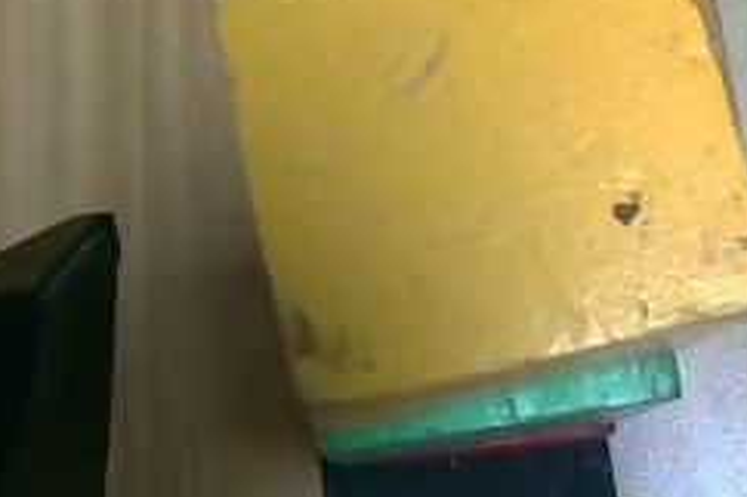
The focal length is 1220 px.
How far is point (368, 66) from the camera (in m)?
0.124
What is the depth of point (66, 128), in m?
0.230
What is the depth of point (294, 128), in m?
0.123
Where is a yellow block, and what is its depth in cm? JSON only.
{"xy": [501, 177], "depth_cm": 12.0}
